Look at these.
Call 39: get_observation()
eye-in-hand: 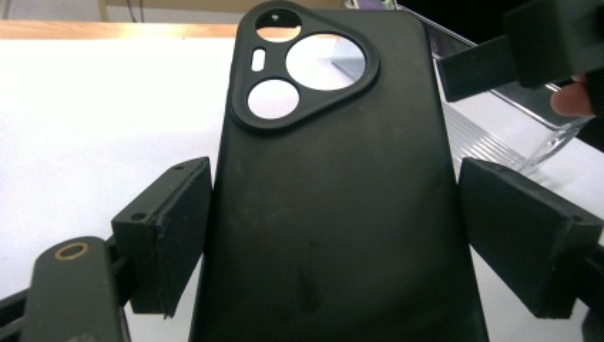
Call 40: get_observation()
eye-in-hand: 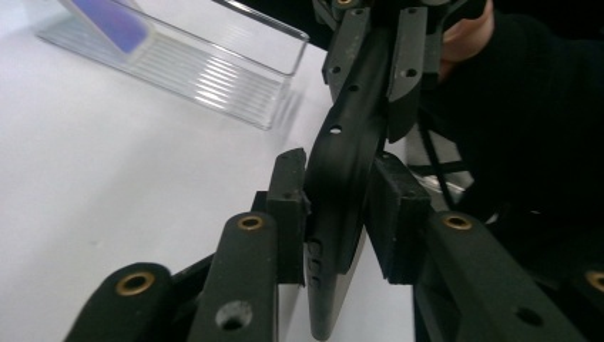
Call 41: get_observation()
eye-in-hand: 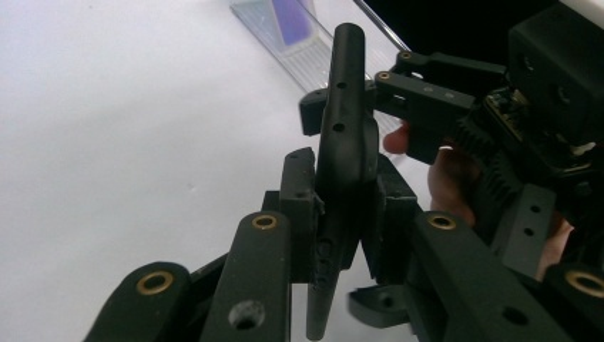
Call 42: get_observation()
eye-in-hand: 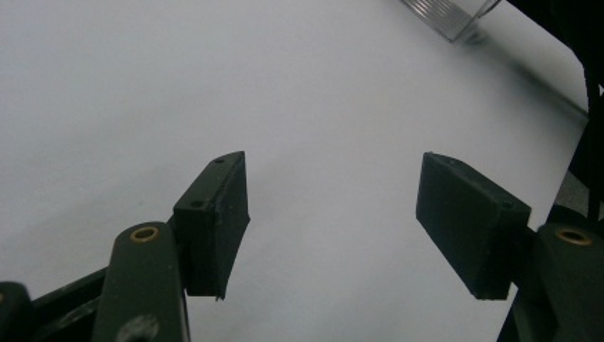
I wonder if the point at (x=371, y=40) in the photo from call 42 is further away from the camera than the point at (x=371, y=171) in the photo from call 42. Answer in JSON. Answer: {"estimate": true}
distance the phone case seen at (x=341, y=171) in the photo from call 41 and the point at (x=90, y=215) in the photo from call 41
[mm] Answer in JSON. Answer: {"estimate_mm": 196}
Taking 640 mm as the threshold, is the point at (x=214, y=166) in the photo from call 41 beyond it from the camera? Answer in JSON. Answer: {"estimate": false}
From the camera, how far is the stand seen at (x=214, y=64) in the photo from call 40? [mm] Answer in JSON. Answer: {"estimate_mm": 367}
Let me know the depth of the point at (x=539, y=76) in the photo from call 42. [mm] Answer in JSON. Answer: {"estimate_mm": 375}
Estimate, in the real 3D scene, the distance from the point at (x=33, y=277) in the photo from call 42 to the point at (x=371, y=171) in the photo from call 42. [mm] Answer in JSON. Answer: {"estimate_mm": 187}
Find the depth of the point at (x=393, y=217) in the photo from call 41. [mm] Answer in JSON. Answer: {"estimate_mm": 76}
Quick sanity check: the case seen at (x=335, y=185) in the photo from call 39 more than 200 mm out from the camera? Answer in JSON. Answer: {"estimate": false}
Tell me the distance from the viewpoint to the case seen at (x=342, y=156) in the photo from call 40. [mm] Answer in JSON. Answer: {"estimate_mm": 85}
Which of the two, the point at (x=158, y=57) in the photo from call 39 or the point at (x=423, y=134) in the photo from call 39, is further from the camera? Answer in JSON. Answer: {"estimate": "point at (x=158, y=57) in the photo from call 39"}
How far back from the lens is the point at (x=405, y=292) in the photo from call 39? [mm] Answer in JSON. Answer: {"estimate_mm": 84}
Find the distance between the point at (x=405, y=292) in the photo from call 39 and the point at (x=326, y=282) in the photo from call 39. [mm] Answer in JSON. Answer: {"estimate_mm": 22}
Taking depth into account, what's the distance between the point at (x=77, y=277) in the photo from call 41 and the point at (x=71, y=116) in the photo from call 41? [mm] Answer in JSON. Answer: {"estimate_mm": 120}
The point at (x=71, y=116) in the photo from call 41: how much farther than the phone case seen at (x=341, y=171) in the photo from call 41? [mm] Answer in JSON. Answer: {"estimate_mm": 147}
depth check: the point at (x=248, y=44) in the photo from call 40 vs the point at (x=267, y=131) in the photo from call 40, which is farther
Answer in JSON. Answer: {"estimate": "point at (x=248, y=44) in the photo from call 40"}
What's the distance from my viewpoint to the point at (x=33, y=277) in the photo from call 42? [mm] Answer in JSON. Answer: {"estimate_mm": 126}
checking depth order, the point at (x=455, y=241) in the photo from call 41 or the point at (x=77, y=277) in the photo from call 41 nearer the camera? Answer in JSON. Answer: {"estimate": "point at (x=455, y=241) in the photo from call 41"}
